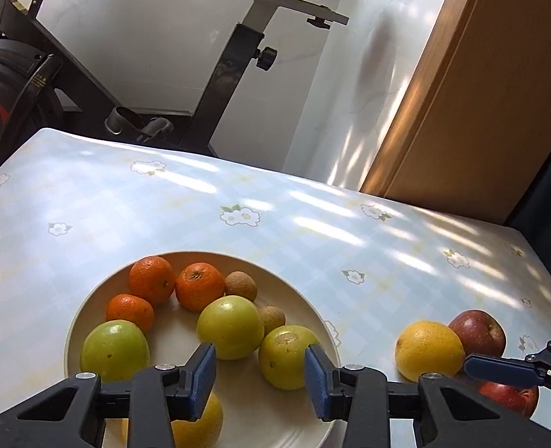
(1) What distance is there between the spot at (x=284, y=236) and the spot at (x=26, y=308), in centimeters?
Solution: About 26.9 centimeters
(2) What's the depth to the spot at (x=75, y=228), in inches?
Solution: About 12.5 inches
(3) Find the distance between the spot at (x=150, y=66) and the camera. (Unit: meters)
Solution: About 0.958 meters
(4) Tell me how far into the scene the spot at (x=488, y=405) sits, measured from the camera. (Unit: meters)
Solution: About 0.067 meters
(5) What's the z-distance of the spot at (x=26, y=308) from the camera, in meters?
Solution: About 0.235 meters
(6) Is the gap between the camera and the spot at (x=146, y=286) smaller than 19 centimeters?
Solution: No
